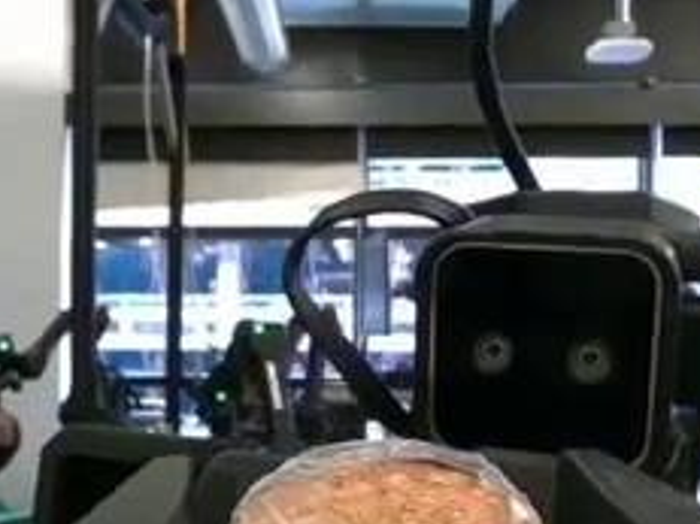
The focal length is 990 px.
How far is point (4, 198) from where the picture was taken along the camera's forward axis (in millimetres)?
3739

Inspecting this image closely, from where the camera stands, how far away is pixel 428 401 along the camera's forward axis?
189mm

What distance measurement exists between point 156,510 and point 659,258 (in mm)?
121

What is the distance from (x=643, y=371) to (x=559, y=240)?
0.092ft

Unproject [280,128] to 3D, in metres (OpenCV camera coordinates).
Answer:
(-0.287, -0.536, 4.082)

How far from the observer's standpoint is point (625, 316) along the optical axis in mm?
182

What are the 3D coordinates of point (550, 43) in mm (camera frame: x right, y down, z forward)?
(784, -853, 4031)

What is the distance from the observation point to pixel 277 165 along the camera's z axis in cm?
406.1

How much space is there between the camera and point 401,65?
413.7cm

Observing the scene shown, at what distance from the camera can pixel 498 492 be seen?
0.10 meters

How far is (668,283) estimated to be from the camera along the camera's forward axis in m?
0.18

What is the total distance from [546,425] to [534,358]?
13 mm

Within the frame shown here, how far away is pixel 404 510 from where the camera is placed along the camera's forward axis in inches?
3.67

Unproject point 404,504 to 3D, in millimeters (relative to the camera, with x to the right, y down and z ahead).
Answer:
(5, 23, 94)

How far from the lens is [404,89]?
412.7 centimetres
